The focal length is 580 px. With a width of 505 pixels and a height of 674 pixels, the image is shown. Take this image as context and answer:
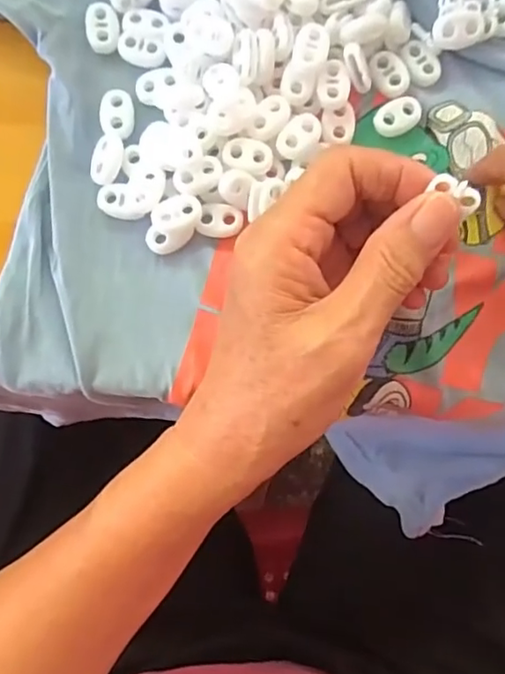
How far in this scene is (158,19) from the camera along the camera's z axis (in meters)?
0.273

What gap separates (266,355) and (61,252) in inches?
4.63

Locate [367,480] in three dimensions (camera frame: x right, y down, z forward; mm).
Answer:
(76, 95, 387)

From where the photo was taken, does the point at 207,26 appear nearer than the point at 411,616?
Yes

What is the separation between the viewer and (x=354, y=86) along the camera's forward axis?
0.271 m

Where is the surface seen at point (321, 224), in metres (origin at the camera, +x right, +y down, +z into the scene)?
(0.024, -0.039, 0.205)

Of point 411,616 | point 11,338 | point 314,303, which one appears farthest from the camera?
point 411,616

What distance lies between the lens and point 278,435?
0.676 ft

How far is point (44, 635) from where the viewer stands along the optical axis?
22.5cm

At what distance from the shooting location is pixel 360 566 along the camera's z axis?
393 mm

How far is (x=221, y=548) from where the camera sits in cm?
43.2

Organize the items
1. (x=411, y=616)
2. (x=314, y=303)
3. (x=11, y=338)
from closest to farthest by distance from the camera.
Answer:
1. (x=314, y=303)
2. (x=11, y=338)
3. (x=411, y=616)

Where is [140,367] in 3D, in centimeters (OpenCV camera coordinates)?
(-5.1, 1.4, 26.3)

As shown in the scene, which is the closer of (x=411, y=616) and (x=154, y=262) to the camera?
(x=154, y=262)

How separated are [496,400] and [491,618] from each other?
17.1 centimetres

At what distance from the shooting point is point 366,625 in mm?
374

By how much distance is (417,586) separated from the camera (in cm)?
37.6

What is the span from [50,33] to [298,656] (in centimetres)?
37.7

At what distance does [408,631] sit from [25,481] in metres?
0.260

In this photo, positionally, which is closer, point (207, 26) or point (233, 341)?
point (233, 341)

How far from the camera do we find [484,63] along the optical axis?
27.7cm

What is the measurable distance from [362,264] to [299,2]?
0.136m

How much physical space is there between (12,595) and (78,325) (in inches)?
4.50
